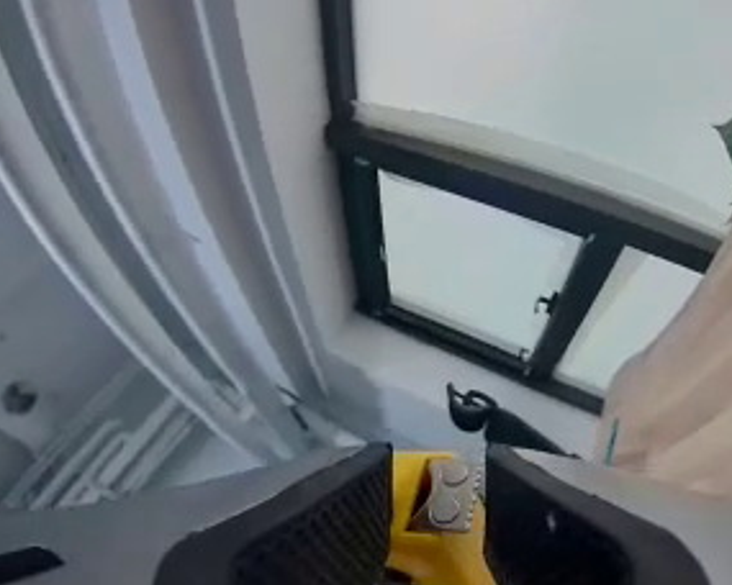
Camera distance of pixel (730, 316)? Round it.

Depth: 41 cm.

What's the distance to pixel (168, 347) from the camera position? Round it.

It's about 122 cm away.

how far apart pixel (168, 347) and pixel (355, 339)
Round it.

Estimated: 82 cm.

Give me the range from the camera to pixel (355, 339). Round it.

Pixel (355, 339) sits about 178 cm away.

